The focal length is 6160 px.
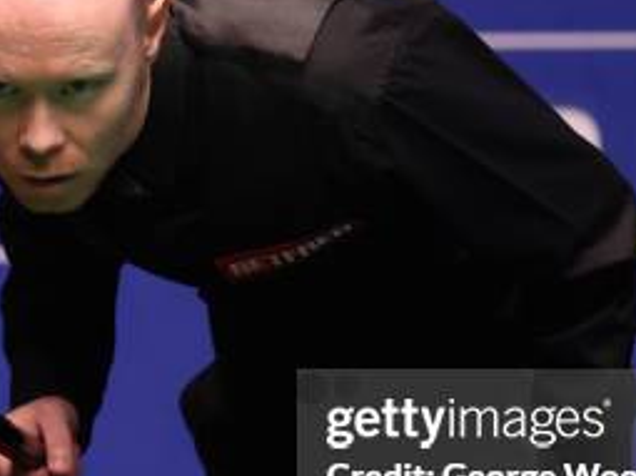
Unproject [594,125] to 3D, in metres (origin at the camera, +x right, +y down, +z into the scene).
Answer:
(0.46, -0.19, 10.20)

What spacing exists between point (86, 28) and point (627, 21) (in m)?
5.00

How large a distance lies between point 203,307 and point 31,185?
4.35 m

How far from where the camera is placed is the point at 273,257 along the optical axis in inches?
250

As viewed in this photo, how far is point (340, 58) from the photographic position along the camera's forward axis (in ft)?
19.6

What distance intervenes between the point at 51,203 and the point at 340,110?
1.08 feet

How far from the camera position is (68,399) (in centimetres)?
656

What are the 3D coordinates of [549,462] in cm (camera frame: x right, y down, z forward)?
(22, 21, 575)

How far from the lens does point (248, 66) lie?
19.8ft

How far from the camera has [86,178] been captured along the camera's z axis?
18.8 feet

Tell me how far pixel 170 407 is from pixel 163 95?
403 centimetres

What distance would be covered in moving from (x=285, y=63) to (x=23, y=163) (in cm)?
45

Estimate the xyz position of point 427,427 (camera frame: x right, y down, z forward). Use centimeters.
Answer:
(10, 18, 584)

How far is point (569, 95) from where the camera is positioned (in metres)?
10.2

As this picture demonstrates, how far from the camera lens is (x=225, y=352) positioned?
7073 millimetres

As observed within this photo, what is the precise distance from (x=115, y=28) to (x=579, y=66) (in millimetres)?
4832

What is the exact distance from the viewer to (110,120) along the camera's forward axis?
5.63 metres

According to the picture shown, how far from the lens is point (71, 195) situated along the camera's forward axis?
18.9ft
